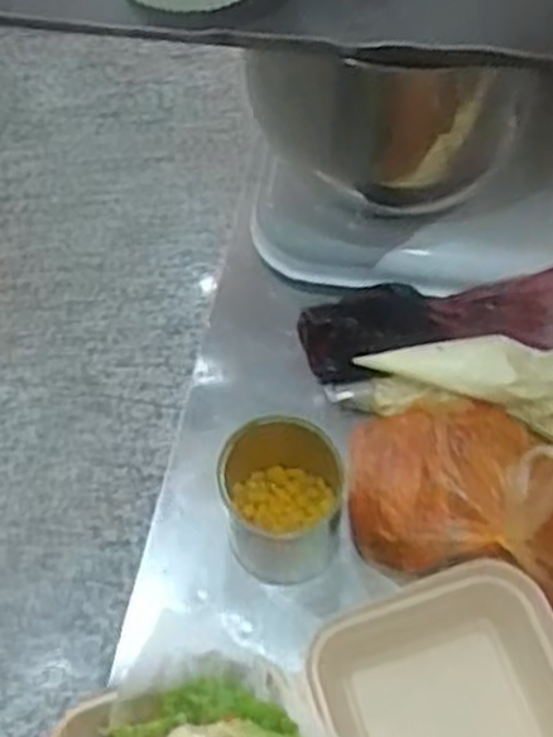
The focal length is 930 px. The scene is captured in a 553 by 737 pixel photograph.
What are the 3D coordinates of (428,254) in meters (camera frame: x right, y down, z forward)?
(0.115, -0.087, 0.701)

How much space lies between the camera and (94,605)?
142.2cm

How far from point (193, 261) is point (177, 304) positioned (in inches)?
3.54

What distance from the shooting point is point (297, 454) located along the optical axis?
634 mm

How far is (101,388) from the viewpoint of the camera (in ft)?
5.220

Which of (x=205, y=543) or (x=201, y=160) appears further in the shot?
(x=201, y=160)

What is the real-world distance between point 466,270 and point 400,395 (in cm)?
12.0

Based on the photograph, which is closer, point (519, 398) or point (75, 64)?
point (519, 398)

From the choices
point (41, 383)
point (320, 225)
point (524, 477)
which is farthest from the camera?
point (41, 383)

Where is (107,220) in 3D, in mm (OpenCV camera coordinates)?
(-324, -285, 1771)

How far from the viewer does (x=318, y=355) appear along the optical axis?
0.668 metres

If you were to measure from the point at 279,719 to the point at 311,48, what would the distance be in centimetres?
37.8

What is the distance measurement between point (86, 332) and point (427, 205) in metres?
1.103

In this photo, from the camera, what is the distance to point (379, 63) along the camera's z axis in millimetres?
505

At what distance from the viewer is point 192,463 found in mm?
655

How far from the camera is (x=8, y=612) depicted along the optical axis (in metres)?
1.420

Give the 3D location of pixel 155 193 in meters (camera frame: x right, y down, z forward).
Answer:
(-0.236, -0.341, 1.793)

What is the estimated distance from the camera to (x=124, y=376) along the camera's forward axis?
5.260ft

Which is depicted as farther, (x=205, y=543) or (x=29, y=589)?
(x=29, y=589)

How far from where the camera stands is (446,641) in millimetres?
595

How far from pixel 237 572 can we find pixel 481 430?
7.42 inches

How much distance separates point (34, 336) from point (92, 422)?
0.215 meters

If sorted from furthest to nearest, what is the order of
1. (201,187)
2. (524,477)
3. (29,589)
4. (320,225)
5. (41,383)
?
(201,187) > (41,383) > (29,589) > (320,225) > (524,477)
